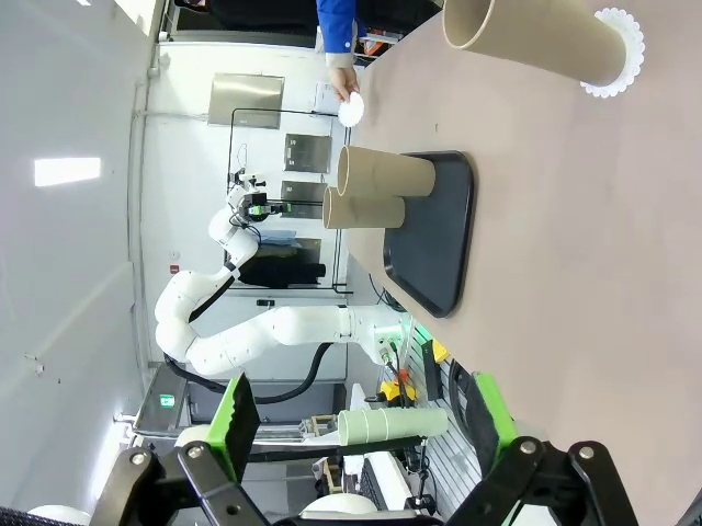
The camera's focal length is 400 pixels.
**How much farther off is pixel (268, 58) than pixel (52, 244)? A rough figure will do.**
1.7 m

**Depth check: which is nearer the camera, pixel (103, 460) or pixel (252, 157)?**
pixel (103, 460)

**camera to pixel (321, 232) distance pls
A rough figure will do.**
4.5 m

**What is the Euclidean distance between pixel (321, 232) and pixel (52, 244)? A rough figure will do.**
2.9 m

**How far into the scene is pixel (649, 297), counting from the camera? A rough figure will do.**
0.3 m

